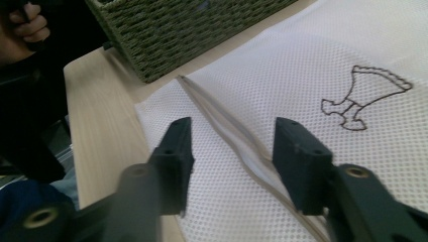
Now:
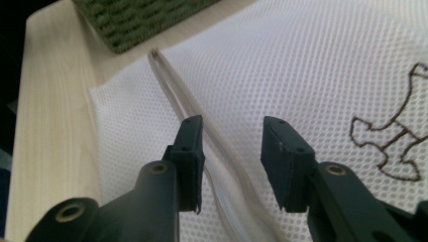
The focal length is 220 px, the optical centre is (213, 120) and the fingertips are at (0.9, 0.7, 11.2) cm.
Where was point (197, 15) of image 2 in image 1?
[206, 53]
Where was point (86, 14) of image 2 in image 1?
[129, 54]
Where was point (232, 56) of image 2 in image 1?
[238, 74]
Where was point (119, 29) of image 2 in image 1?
[151, 65]
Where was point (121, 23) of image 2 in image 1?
[152, 60]
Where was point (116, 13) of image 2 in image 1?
[150, 53]
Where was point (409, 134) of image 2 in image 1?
[356, 104]
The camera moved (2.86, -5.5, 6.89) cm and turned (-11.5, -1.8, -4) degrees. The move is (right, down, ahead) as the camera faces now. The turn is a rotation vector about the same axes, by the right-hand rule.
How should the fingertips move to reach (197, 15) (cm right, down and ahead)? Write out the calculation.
Same point in image 1: (206, 53)
Lens distortion: small
Corrected for the turn = (206, 53) rotated by (11.5, 1.8, 4) degrees = (219, 1)
Disparity in x = 219 − 197 = 22 px
Pixels from centre = 219 − 213 = 6 px
Depth = (focal length × move right − pixels from centre × move ahead) / disparity = (220 × 2.86 − 6 × 6.89) / 22 = (629.2 − 41.34) / 22 = 587.86 / 22 = 26.7 cm
Right of the camera = (x − centre x) × depth / focal length = (197 − 213) × 26.7 / 220 = -1.9 cm
Down from the camera = (y − centre y) × depth / focal length = (15 − 120) × 26.7 / 220 = -12.7 cm
Offset = (right, down, depth) − fingertips = (-1.9, -12.7, 26.7) − (0.9, 0.7, 11.2) = (-2.8, -13.4, 15.5) cm
Between the fingers? no
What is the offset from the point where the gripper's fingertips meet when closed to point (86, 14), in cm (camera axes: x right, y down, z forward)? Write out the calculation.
Same point in image 1: (129, 54)
Lens distortion: small
Corrected for the turn = (129, 54) rotated by (11.5, 1.8, 4) degrees = (137, -3)
Disparity in x = 137 − 86 = 51 px
Pixels from centre = 137 − 213 = -76 px
Depth = (focal length × move right − pixels from centre × move ahead) / disparity = (220 × 2.86 − (-76) × 6.89) / 51 = (629.2 − (-523.64)) / 51 = 1152.84 / 51 = 22.6 cm
Right of the camera ≈ -13.3 cm
Down from the camera ≈ -11.0 cm
Offset = (right, down, depth) − fingertips = (-13.3, -11.0, 22.6) − (0.9, 0.7, 11.2) = (-14.2, -11.7, 11.4) cm
Between the fingers? no
